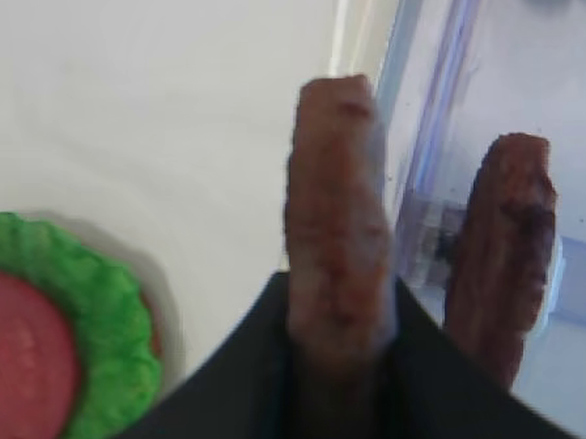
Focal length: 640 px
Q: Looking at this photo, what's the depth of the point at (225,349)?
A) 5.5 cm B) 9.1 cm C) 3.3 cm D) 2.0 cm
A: B) 9.1 cm
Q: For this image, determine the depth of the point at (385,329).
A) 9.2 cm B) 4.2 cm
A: A) 9.2 cm
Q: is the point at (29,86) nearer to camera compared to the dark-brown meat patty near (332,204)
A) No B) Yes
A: A) No
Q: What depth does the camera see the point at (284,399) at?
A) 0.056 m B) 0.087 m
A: B) 0.087 m
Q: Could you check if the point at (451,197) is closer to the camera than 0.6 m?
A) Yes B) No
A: A) Yes
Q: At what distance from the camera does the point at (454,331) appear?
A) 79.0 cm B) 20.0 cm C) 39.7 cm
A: B) 20.0 cm
